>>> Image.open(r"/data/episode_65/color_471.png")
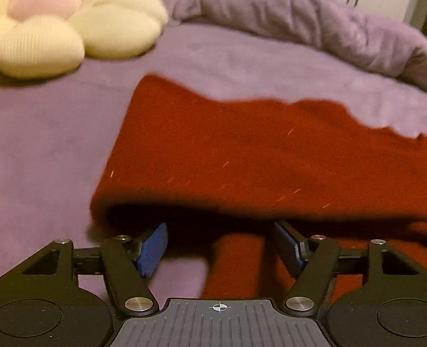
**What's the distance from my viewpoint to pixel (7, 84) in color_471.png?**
11.7in

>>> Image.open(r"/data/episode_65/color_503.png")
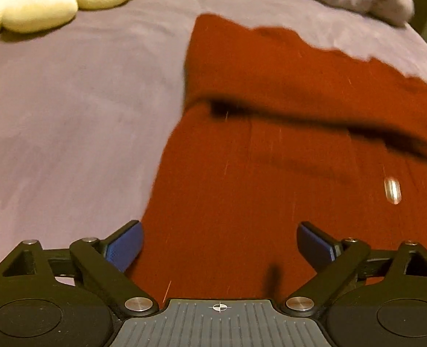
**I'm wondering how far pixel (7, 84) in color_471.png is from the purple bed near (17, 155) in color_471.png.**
7.1in

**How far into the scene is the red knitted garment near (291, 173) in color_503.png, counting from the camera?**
8.6in

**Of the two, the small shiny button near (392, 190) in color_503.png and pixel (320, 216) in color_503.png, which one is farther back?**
the small shiny button near (392, 190) in color_503.png

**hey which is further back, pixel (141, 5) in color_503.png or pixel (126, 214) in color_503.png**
pixel (141, 5) in color_503.png

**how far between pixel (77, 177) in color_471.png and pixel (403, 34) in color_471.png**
34.8in

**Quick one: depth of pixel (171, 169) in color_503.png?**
7.5in

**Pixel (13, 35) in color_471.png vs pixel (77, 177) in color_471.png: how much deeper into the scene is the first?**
2.9in

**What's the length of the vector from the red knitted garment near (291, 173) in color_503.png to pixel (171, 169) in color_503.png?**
3.8in

